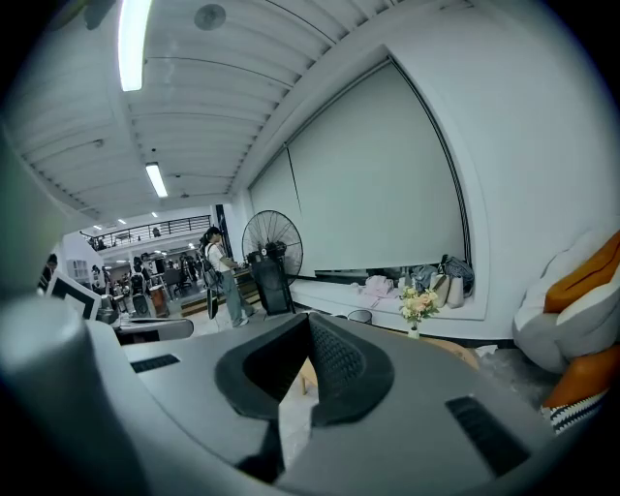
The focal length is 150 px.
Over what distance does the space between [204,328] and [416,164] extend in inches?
129.14

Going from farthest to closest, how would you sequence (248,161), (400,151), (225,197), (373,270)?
(225,197) → (248,161) → (373,270) → (400,151)

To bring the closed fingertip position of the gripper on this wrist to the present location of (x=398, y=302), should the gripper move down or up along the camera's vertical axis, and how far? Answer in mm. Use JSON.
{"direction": "down", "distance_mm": 376}

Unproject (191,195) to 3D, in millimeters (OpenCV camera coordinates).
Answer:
(-2916, -1297, 2846)

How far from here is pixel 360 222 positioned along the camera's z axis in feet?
4.32

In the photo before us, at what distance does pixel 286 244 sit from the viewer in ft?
4.13

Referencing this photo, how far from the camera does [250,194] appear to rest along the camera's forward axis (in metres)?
2.95

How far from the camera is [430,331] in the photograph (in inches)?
31.95

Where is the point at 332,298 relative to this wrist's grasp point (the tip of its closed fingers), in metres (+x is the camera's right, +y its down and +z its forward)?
(0.236, 0.499, 1.448)

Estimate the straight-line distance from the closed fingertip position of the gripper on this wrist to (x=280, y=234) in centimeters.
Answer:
120.5

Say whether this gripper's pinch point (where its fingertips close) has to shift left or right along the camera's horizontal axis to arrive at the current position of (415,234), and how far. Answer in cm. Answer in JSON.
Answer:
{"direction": "right", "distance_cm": 80.4}

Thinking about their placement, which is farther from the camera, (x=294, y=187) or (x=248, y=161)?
(x=248, y=161)

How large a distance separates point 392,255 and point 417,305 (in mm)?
770

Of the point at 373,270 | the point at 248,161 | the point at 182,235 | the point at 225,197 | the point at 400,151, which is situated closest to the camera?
the point at 400,151

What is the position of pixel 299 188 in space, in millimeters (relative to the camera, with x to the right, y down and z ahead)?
(-155, -777, 1802)

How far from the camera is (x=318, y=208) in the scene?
1655 millimetres

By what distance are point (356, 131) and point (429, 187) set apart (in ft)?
2.63

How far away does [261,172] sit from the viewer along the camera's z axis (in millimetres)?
2422

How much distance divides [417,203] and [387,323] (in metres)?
1.00

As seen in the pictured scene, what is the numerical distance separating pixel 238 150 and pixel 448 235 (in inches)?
117.44

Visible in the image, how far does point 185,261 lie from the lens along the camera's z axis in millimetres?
4033

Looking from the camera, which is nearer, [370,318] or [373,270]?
[370,318]

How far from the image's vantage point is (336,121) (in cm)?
119.3

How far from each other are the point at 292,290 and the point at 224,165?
2596 mm

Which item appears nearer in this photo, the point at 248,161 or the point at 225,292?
the point at 225,292

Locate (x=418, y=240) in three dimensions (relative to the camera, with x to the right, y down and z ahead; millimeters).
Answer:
(823, -62, 981)

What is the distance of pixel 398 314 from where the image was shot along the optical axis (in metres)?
1.01
